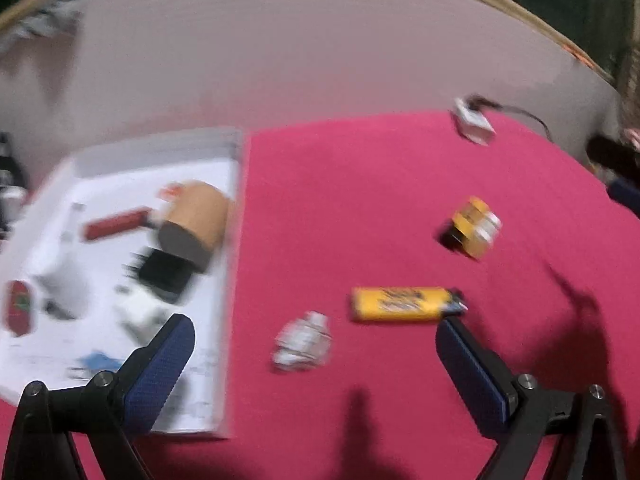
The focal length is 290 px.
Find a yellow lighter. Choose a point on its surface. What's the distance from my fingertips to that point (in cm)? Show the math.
Where the fingertips would meet: pixel (313, 316), depth ~ 13.1 cm
Yellow lighter: pixel (406, 304), depth ~ 18.4 cm
Forward = object depth - fingertip depth = 18.4 - 13.1 = 5.3 cm
Right of the fingertips ~ 6.1 cm
Down from the fingertips ~ 0.8 cm
Total distance = sqrt(forward**2 + right**2 + down**2) = sqrt(5.3**2 + 6.1**2 + 0.8**2) = 8.1 cm
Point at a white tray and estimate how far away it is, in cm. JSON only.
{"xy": [219, 271], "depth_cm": 21.3}
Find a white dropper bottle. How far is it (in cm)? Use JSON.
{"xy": [69, 287], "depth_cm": 15.0}
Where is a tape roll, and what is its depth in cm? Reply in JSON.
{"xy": [195, 225], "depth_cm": 18.6}
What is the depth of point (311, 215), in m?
0.262
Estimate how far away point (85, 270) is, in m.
0.201
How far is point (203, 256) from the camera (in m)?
0.195
